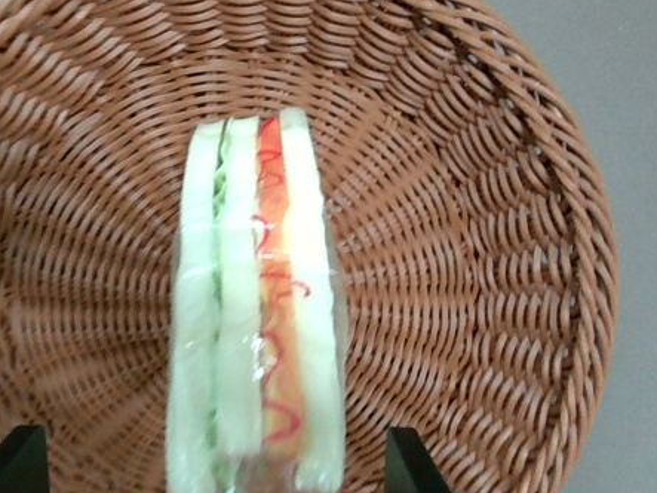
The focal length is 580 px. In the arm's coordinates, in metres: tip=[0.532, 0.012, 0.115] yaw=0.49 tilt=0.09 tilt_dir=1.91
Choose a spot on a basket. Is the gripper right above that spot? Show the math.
Basket: pixel (9, 260)
Going straight down, the gripper lands at: (220, 435)
Error right in the image ≈ -0.100 m
Error up in the image ≈ 0.042 m
Image right, in the arm's axes = (cos(yaw), sin(yaw)) = (cos(0.49), sin(0.49)) = (0.882, 0.471)
Image up, in the arm's axes = (-sin(yaw), cos(yaw)) = (-0.471, 0.882)
Move = error right × image right + error up × image up = -0.100 × (0.882, 0.471) + 0.042 × (-0.471, 0.882) = (-0.108, -0.010) m
Target = tip + move = (0.532, 0.012) + (-0.108, -0.010) = (0.424, 0.002) m
Distance to move = √((-0.108)² + (-0.010)²) = 0.108 m
Lined up (within 0.02 m)? 0.108 ≥ 0.02, so no
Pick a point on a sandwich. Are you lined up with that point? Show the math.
Sandwich: pixel (257, 318)
Going straight down, the gripper lands at: (220, 435)
Error right in the image ≈ 0.011 m
Error up in the image ≈ 0.033 m
Image right, in the arm's axes = (cos(yaw), sin(yaw)) = (cos(0.49), sin(0.49)) = (0.882, 0.471)
Image up, in the arm's axes = (-sin(yaw), cos(yaw)) = (-0.471, 0.882)
Move = error right × image right + error up × image up = 0.011 × (0.882, 0.471) + 0.033 × (-0.471, 0.882) = (-0.006, 0.034) m
Target = tip + move = (0.532, 0.012) + (-0.006, 0.034) = (0.526, 0.046) m
Distance to move = √((-0.006)² + 0.034²) = 0.035 m
Lined up (within 0.02 m)? 0.035 ≥ 0.02, so no
